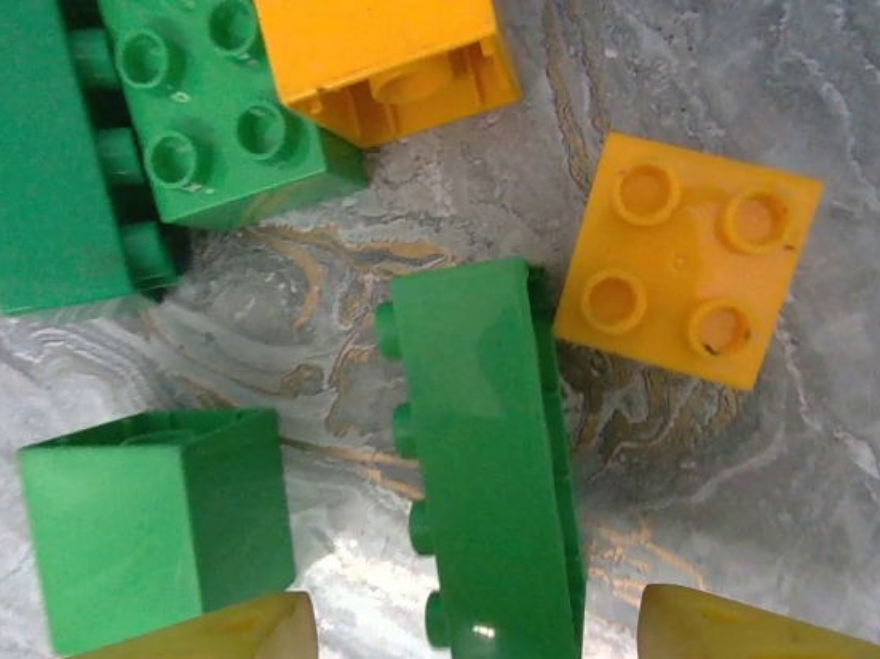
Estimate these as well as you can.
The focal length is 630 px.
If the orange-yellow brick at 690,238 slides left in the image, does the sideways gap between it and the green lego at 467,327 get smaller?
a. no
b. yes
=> b
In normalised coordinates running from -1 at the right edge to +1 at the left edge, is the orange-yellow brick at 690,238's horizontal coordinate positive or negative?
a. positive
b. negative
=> b
